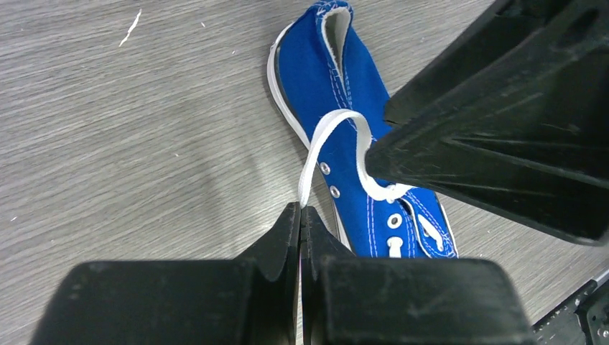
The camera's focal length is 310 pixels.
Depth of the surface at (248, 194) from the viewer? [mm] 215 millimeters.
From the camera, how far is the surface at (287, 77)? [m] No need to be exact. 0.18 meters.
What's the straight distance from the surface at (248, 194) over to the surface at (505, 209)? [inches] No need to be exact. 6 inches.
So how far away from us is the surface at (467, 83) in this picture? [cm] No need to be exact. 10 centimeters.
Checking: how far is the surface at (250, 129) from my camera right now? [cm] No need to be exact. 21 centimeters.
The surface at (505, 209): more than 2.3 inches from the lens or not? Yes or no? Yes.
